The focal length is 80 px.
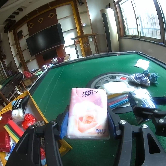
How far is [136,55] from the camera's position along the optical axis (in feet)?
1.730

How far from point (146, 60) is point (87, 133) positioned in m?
0.574

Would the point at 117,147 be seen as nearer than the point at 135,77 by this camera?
Yes

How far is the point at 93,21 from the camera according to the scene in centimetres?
167.4

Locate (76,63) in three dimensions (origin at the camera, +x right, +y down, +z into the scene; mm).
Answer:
(-49, -154, 593)

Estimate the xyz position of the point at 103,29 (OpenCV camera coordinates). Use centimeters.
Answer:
(53.6, -151.0, 177.3)

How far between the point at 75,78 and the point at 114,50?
1.881 metres

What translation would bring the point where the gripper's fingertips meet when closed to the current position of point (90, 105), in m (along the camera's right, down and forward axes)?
(0.002, -0.011, -0.028)

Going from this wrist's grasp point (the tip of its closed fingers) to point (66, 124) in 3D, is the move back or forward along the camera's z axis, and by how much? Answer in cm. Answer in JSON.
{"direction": "back", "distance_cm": 4.6}

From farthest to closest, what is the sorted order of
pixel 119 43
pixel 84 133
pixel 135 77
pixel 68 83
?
pixel 119 43 > pixel 68 83 > pixel 135 77 > pixel 84 133

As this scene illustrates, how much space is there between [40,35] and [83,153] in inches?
101.72

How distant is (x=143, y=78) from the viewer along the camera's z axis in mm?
222

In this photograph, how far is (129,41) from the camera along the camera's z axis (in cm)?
144.3

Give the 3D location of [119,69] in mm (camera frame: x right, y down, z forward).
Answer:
(188, -73, 369)

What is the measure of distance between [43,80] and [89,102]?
17.65 inches

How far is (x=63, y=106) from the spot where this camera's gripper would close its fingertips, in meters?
0.138

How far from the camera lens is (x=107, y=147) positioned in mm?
111

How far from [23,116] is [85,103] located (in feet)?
0.637

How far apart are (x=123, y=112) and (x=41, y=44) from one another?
2.524 meters

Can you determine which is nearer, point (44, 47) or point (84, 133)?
point (84, 133)

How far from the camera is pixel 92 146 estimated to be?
12.0cm

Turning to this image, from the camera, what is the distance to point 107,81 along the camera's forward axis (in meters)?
0.300

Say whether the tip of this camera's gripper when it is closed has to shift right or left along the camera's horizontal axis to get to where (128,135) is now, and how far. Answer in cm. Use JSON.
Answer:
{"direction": "right", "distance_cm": 2.9}

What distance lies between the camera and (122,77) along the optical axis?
0.989ft

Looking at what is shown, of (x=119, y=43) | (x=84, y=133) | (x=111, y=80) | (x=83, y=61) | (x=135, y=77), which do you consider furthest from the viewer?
(x=119, y=43)

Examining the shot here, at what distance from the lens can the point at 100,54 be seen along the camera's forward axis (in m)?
0.621

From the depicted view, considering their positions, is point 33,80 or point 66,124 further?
point 33,80
